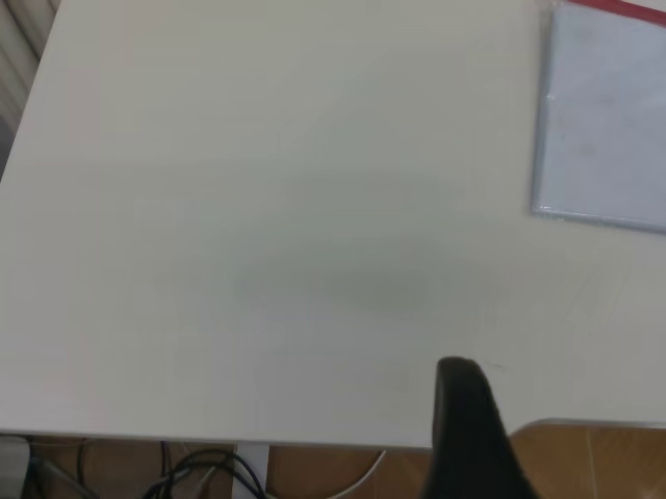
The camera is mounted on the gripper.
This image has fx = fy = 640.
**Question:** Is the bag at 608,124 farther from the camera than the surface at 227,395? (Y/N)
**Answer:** Y

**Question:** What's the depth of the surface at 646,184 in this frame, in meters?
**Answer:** 0.535 meters

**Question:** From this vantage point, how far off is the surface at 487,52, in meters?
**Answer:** 0.587 meters

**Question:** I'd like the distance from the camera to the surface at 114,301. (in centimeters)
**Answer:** 48.3 centimeters

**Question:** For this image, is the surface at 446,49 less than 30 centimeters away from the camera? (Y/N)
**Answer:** N

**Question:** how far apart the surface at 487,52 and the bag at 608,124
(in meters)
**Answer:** 0.125 meters

